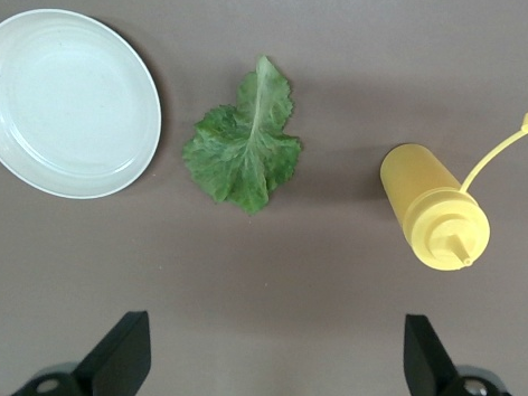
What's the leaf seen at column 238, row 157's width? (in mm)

143 millimeters

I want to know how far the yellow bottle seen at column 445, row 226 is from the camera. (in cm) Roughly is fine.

33 centimeters

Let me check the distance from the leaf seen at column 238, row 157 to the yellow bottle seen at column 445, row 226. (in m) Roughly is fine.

0.24 meters

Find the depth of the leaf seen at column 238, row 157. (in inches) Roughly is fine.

18 inches

